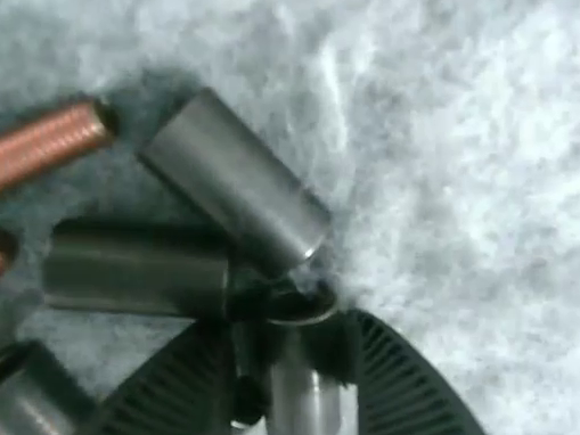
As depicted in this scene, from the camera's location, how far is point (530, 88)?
3.87 inches

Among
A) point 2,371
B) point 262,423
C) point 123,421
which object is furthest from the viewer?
point 262,423

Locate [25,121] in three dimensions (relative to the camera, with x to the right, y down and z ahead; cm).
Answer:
(-4.7, -1.7, 9.5)

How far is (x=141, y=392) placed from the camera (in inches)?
3.66

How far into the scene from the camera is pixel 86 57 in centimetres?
9.2

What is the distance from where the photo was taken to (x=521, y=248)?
0.376ft

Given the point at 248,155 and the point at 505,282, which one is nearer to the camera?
the point at 248,155

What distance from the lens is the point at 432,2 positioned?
91 millimetres

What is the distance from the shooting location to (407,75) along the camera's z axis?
9.6cm

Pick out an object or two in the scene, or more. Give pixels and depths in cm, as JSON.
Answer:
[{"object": "sleeve", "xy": [301, 396], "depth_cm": 11.5}]

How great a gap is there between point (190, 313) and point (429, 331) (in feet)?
0.193

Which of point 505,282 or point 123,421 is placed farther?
point 505,282

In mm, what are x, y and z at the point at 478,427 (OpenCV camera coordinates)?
(31, 35, 84)

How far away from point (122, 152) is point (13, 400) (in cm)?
5.6

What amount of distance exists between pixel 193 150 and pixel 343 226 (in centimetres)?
3.9

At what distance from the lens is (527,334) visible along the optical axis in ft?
0.412

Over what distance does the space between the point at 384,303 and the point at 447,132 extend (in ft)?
0.142

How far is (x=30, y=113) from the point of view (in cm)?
9.5
